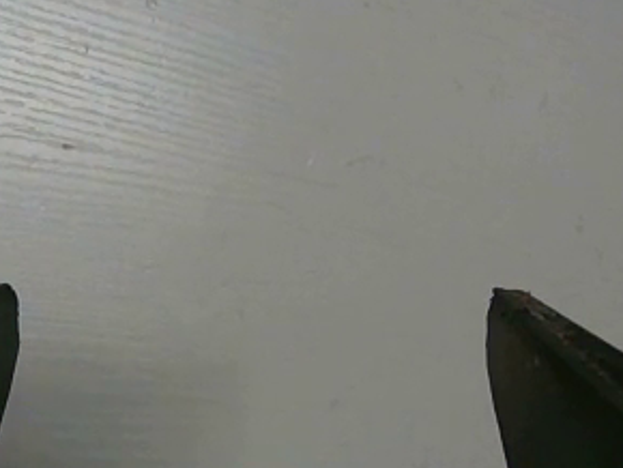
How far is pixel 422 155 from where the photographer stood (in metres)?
0.30

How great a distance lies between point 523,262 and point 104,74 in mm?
179

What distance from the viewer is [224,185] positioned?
0.26m

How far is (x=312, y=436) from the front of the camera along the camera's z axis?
11.15 inches

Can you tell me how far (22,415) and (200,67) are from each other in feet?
0.38

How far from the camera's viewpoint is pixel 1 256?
22.7 cm

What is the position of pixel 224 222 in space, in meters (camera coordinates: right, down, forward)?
(-0.027, -0.004, 0.263)

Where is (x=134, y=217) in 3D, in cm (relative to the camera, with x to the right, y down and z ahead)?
(-5.2, -0.5, 24.7)

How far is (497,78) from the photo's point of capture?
12.70 inches

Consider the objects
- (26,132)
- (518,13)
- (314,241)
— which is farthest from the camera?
(518,13)

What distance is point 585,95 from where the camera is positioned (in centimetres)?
34.9

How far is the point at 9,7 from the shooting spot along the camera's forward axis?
226 mm

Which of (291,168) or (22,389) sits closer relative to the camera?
(22,389)

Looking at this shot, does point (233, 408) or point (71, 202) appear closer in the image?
point (71, 202)

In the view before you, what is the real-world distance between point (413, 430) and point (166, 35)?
163 mm

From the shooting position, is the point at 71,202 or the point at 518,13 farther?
the point at 518,13

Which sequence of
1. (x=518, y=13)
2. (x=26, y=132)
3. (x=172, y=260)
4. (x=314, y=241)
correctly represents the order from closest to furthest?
(x=26, y=132) < (x=172, y=260) < (x=314, y=241) < (x=518, y=13)

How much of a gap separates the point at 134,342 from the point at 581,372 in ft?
0.55

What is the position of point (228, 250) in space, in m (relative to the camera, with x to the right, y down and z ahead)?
(-0.026, 0.005, 0.264)

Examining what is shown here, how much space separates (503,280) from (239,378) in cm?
11.7

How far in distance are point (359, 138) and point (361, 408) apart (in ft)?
0.31

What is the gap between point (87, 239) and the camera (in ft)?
0.79

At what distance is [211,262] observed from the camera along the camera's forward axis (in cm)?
26.1
